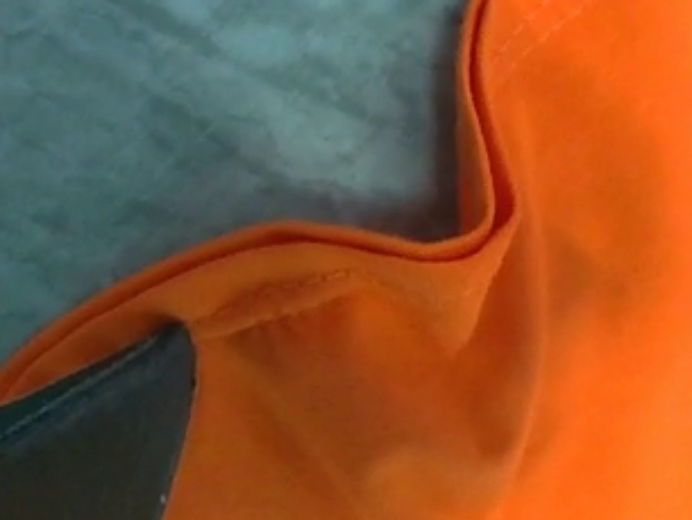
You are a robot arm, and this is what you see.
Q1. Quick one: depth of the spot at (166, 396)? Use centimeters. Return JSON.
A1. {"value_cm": 14.4}

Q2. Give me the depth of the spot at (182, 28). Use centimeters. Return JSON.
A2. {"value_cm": 13.8}

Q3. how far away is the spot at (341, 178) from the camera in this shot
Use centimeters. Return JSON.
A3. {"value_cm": 15.6}

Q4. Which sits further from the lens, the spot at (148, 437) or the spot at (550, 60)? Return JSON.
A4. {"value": "spot at (550, 60)"}

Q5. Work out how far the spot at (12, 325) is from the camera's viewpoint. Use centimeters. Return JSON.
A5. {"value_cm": 14.8}

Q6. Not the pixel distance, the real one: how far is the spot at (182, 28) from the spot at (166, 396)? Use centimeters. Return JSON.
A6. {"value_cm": 5.6}

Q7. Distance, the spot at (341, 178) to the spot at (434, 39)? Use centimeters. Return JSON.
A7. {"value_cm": 2.9}

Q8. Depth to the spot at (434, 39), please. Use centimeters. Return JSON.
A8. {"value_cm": 15.1}

